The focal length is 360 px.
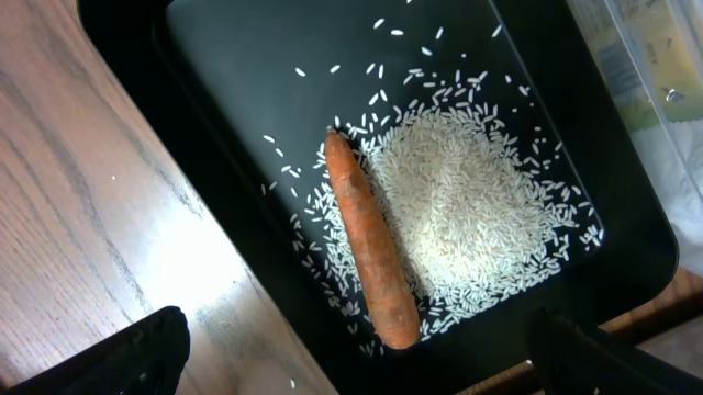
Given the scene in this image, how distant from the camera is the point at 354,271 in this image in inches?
8.78

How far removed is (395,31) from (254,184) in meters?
0.118

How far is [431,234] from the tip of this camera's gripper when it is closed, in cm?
12.7

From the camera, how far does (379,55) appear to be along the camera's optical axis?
195 mm

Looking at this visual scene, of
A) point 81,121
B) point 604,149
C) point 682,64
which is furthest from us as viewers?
point 81,121

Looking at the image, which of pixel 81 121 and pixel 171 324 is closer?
pixel 171 324

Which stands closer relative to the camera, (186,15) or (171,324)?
(171,324)

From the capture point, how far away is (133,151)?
21.6cm

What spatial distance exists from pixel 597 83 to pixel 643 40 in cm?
2.8

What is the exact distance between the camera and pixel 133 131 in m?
0.213

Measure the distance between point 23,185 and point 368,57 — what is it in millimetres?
229

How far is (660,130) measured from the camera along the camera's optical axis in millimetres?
162

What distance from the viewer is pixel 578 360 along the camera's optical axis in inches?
2.83

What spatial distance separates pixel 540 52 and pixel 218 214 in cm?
18.3

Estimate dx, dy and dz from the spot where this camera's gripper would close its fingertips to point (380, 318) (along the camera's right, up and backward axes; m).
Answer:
(0.016, -0.034, -0.107)

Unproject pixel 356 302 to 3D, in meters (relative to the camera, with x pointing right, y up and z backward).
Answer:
(0.001, -0.066, -0.228)

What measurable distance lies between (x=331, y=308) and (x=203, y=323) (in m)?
0.089

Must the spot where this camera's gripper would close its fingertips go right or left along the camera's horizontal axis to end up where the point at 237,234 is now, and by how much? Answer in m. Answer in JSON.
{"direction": "left", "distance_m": 0.059}

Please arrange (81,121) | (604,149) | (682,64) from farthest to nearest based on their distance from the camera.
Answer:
(81,121)
(604,149)
(682,64)

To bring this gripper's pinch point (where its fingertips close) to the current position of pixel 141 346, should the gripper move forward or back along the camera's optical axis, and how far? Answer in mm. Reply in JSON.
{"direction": "back", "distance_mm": 17}

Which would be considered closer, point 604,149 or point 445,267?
point 604,149

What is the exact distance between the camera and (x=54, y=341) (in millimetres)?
247

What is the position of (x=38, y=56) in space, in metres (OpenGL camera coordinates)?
(-0.184, 0.083, -0.206)

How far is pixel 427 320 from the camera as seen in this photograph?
0.229 meters

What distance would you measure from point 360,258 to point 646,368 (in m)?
0.144

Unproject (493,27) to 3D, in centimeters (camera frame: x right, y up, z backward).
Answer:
(7.4, 9.1, -18.9)

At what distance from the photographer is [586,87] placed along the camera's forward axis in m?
0.166
